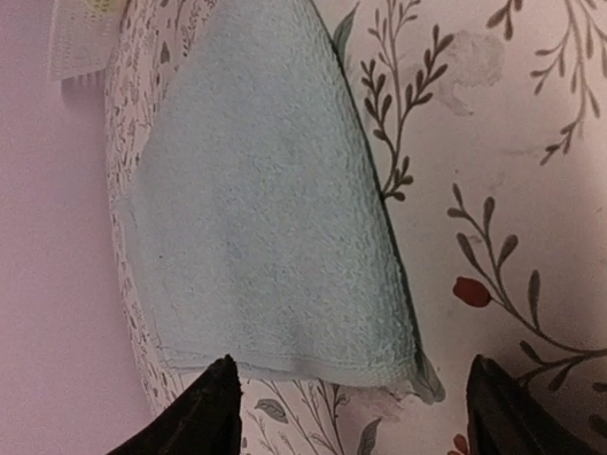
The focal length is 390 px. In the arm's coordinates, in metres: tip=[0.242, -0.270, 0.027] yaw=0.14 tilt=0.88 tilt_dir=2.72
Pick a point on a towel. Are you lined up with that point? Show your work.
Towel: pixel (266, 263)
Spot straight below the gripper: (395, 360)
Error right in the picture ≈ -0.062 m
Error up in the picture ≈ 0.020 m
Picture right, in the arm's axes = (cos(yaw), sin(yaw)) = (cos(0.14), sin(0.14)) = (0.990, 0.140)
Picture up, in the arm's axes = (-sin(yaw), cos(yaw)) = (-0.140, 0.990)
Move = error right × picture right + error up × picture up = -0.062 × (0.990, 0.140) + 0.020 × (-0.140, 0.990) = (-0.064, 0.011) m
Goal = tip + move = (0.242, -0.270) + (-0.064, 0.011) = (0.178, -0.259) m
Length of the move = √((-0.064)² + 0.011²) = 0.065 m
Lined up (within 0.02 m)? 0.065 ≥ 0.02, so no
